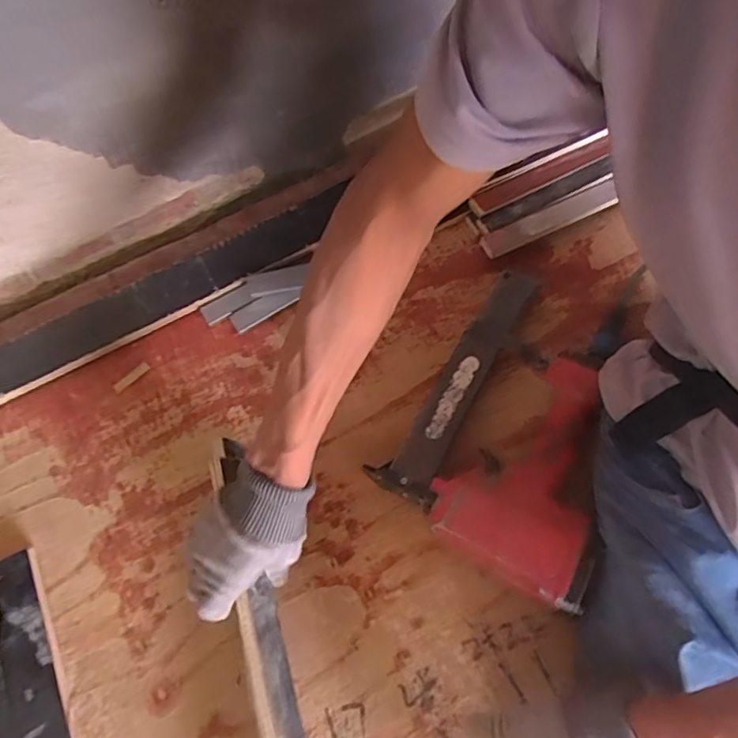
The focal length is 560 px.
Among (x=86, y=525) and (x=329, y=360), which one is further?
(x=86, y=525)

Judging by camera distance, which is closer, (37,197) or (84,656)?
(84,656)

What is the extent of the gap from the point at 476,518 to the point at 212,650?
0.30 meters

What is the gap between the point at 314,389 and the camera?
18.05 inches

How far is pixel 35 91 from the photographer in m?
0.56

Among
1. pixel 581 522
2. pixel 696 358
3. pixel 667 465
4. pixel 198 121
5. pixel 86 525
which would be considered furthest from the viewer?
pixel 198 121

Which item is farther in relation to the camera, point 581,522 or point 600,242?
point 600,242

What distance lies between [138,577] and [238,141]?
0.56m

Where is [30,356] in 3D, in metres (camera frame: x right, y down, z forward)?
(-0.425, -0.015, 0.709)

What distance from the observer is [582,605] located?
0.50 meters

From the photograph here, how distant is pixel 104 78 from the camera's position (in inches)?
23.39

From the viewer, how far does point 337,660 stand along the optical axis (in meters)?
0.56

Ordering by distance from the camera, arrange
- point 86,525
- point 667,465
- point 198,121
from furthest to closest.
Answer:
1. point 198,121
2. point 86,525
3. point 667,465

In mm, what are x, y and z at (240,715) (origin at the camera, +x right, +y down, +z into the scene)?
(-124, 335, 546)

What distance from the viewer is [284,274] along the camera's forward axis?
73.2 cm

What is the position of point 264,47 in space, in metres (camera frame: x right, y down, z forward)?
(-0.126, -0.386, 0.677)

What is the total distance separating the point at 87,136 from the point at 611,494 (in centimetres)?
67.4

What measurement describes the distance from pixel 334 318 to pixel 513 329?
289mm

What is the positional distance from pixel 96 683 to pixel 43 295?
0.50m

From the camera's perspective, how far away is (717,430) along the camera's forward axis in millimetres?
426

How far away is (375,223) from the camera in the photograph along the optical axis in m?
0.40

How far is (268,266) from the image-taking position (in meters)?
0.74

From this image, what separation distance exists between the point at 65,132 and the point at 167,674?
0.58 meters
